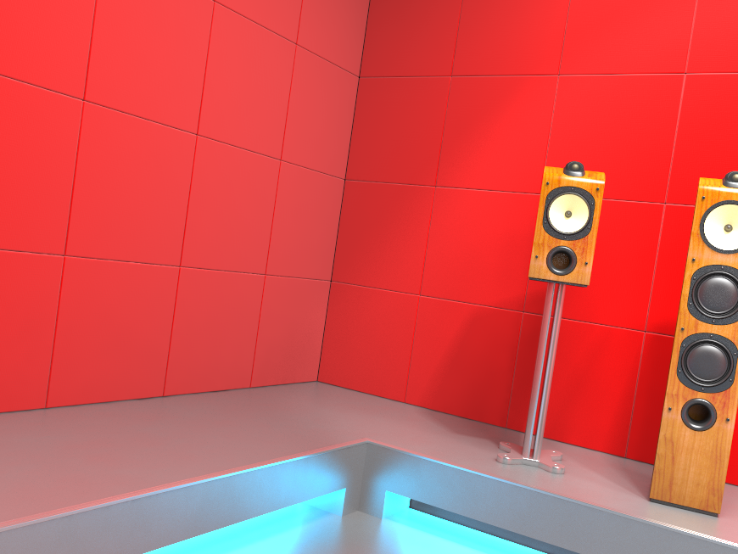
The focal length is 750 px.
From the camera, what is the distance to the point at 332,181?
11.8 ft

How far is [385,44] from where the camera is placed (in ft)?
11.8

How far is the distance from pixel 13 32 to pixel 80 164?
428mm

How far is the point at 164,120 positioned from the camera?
2704 millimetres

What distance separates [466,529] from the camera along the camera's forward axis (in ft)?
8.45

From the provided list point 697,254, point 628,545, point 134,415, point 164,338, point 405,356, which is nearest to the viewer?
point 628,545

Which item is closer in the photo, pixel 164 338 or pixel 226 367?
pixel 164 338

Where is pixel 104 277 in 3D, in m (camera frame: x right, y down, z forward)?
(-0.90, 0.00, 2.57)

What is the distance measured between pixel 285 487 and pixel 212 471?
298 mm

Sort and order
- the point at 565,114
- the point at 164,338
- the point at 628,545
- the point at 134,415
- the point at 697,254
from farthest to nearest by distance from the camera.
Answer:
the point at 565,114, the point at 164,338, the point at 134,415, the point at 697,254, the point at 628,545

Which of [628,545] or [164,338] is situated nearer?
[628,545]

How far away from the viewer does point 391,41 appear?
3594mm

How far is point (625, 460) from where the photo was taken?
9.44 ft

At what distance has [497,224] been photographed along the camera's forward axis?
325 centimetres

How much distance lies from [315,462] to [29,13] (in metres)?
1.59

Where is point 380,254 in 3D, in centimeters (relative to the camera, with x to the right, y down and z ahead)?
(5, -11, 356)

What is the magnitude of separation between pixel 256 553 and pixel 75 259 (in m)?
1.11

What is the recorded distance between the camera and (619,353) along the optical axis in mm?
2947

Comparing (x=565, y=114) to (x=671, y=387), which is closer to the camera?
(x=671, y=387)

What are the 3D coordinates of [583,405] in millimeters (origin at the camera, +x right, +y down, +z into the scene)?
(863, 516, 3011)

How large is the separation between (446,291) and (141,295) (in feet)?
4.38

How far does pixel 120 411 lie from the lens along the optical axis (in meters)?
2.55

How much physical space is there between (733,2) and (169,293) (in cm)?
236
